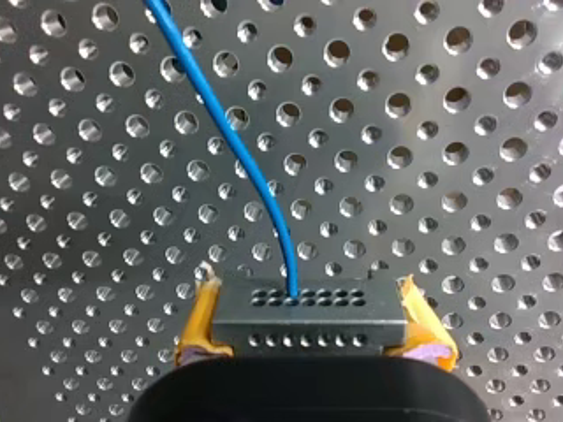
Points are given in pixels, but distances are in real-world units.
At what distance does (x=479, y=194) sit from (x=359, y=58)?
0.228ft

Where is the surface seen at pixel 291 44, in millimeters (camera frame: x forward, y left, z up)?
(186, -3, 58)

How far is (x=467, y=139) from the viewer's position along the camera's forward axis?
19.2 centimetres

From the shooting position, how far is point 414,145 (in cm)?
19.6

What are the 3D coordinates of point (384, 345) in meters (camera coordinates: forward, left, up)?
(0.110, -0.022, -0.028)

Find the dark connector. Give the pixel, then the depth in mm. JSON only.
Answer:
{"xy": [312, 305], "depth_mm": 116}

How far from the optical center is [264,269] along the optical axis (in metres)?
0.235

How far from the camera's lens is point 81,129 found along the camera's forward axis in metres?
0.215

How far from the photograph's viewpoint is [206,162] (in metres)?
0.213

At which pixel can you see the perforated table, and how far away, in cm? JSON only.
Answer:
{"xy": [497, 176], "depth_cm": 19.8}

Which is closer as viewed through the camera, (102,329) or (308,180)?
(308,180)

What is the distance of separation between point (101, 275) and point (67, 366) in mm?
70

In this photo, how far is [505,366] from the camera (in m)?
0.241

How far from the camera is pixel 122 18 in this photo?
0.191 m

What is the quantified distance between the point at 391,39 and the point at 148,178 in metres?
0.111

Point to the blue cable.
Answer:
(250, 167)

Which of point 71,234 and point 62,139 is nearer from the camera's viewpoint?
point 62,139

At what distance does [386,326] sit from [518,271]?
0.432 feet

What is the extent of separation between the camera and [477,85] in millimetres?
183

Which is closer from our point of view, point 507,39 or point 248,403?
point 248,403
